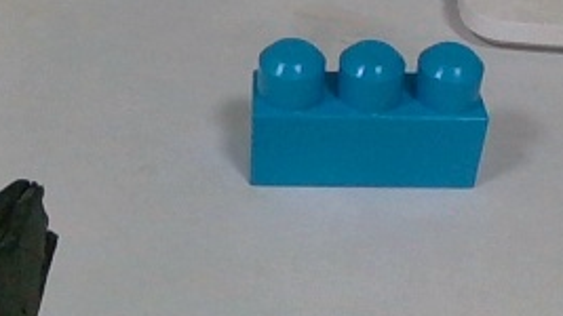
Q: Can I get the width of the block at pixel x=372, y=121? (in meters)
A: 0.061 m
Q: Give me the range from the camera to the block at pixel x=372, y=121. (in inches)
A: 12.9 in
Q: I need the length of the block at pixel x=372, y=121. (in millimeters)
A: 93 mm
